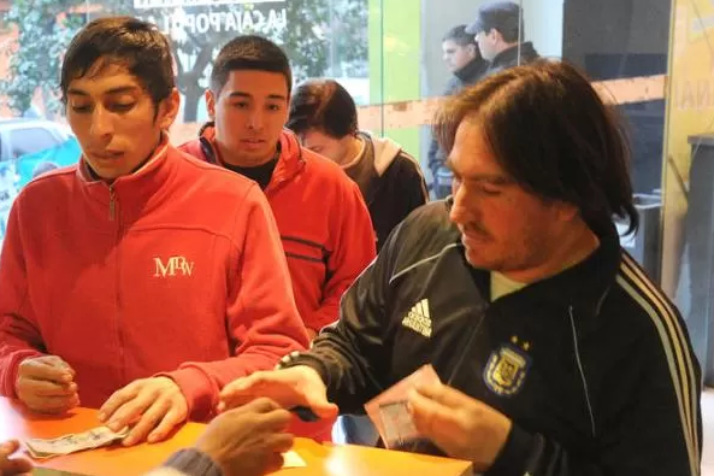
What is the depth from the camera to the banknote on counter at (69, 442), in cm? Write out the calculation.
Edges: (26, 451), (126, 432)
Physical size across the view ≈ 15.2 cm
Apparent size = √((126 - 26)² + (451 - 432)²) = 102 px
Focal length ≈ 1170 px
Depth = focal length · physical size / apparent size = 1170 · 15.2 / 102 = 174.4 cm
